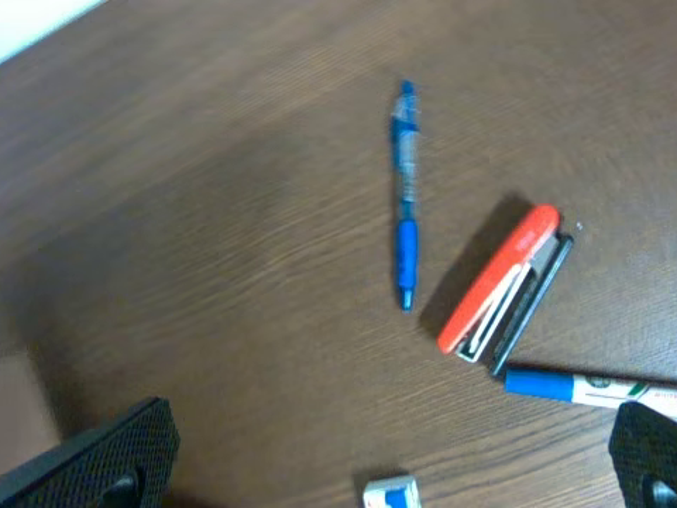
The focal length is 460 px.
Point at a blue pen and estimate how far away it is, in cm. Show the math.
Pixel: (404, 129)
Edges: (404, 81), (404, 311)
Size in pixels = 311 − 81 = 230 px
True size ≈ 14.5 cm
Distance = focal length × true size ÷ size in pixels = 460 × 14.5 ÷ 230 = 29.0 cm
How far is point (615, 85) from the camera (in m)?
0.27
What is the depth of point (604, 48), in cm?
27.5
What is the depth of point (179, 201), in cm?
32.1
